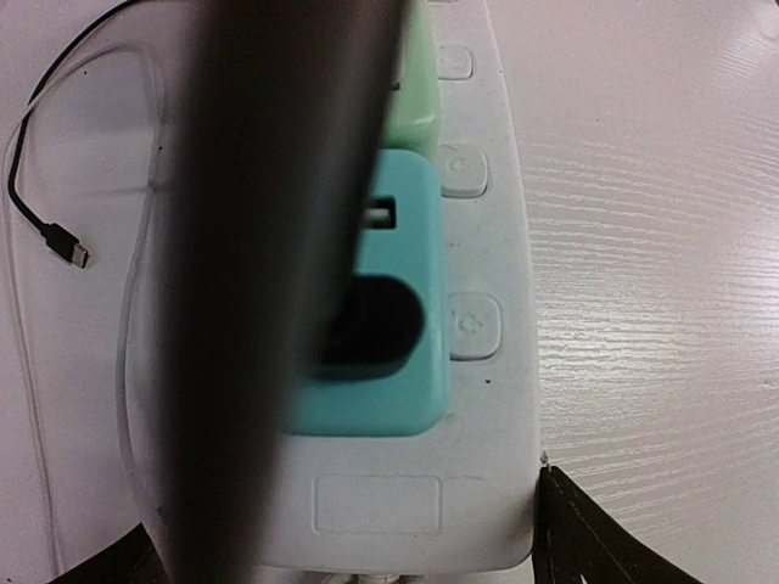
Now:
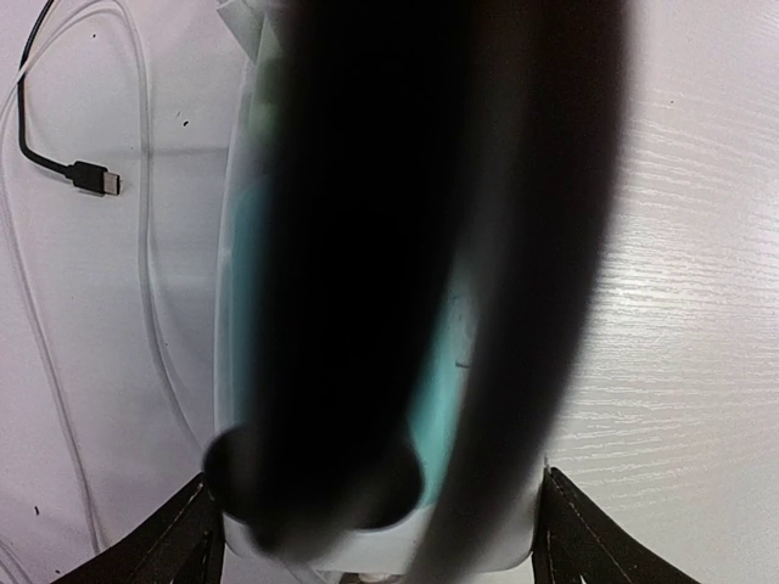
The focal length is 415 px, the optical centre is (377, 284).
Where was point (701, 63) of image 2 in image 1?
[629, 89]
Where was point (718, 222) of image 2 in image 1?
[651, 225]
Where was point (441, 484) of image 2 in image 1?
moved
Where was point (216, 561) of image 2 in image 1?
on the gripper
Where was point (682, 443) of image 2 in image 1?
[637, 435]
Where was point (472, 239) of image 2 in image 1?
moved
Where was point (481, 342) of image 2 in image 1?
moved
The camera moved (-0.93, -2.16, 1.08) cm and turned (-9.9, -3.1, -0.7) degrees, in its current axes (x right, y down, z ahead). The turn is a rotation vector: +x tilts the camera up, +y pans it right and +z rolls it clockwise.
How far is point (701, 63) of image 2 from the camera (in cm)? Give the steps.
Same point in image 1: (629, 89)
Lens distortion: too large to triangulate
Depth by eye ≈ 11.7 cm
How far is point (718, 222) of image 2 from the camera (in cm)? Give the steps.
Same point in image 1: (651, 225)
Lens distortion: too large to triangulate
Depth by eye ≈ 11.2 cm
